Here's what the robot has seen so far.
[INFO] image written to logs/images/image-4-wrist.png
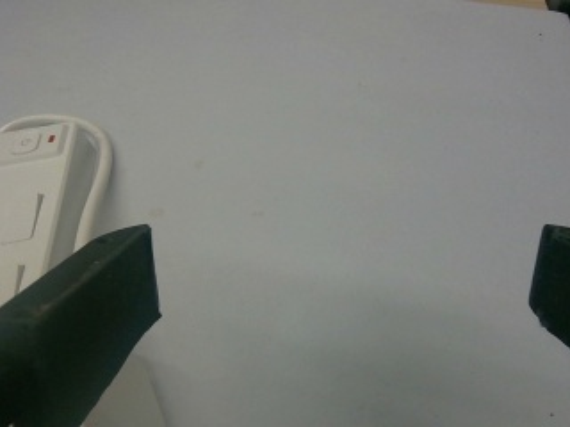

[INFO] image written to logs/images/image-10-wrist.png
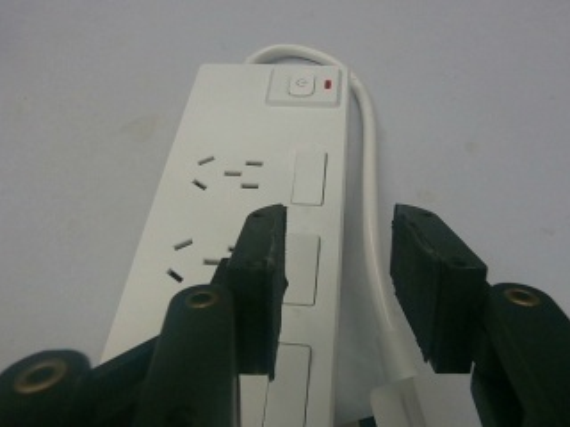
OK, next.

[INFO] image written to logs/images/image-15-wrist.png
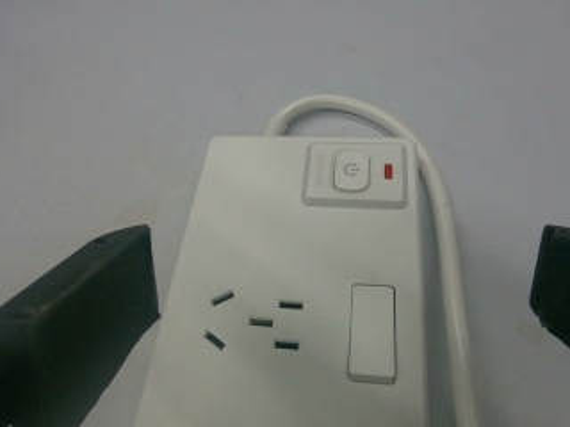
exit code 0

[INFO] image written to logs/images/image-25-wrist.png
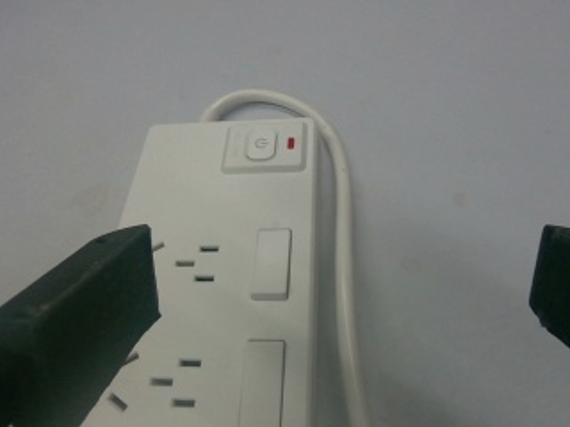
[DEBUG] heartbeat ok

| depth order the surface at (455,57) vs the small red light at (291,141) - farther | The surface at (455,57). |
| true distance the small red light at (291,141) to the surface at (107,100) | 14.2 centimeters. |
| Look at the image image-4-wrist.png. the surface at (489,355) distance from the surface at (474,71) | 23.0 centimeters. |
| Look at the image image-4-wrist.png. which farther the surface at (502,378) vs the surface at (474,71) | The surface at (474,71). |
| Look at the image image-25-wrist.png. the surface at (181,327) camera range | 14.3 centimeters. |
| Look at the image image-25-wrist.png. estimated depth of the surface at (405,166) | 19.3 centimeters. |
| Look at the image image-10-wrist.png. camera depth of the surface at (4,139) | 23.9 centimeters. |
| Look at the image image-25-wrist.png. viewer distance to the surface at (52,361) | 6.2 centimeters. |
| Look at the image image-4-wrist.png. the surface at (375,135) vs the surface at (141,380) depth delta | 9.1 centimeters. |
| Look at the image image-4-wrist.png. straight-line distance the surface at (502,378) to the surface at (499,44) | 28.7 centimeters. |
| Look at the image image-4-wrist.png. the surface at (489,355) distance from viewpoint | 16.2 centimeters. |
